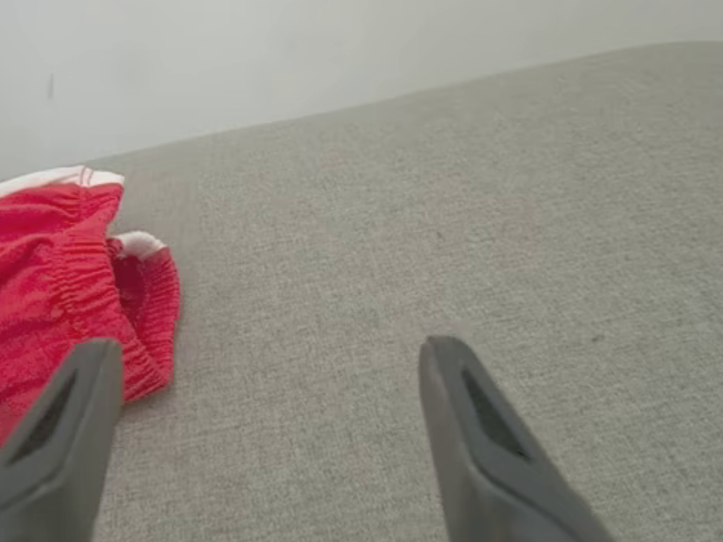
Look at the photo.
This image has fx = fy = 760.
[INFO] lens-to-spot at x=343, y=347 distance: 23.9 cm
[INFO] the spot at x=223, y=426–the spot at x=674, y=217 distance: 18.2 cm
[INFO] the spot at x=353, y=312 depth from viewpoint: 25.3 cm
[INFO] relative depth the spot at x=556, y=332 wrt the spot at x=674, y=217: -4.8 cm
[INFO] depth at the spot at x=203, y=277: 28.0 cm
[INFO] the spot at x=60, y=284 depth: 20.9 cm
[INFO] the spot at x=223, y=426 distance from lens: 21.6 cm
